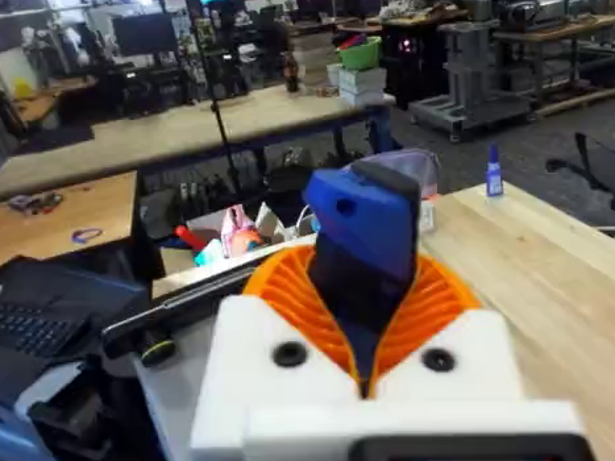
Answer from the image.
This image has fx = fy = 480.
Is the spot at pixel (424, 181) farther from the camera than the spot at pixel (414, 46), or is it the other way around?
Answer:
The spot at pixel (414, 46)
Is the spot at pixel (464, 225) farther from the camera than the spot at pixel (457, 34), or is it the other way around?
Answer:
The spot at pixel (457, 34)
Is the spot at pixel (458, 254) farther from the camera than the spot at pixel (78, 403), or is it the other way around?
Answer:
The spot at pixel (458, 254)
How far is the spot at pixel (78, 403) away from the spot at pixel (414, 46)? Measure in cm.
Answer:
469.5 cm
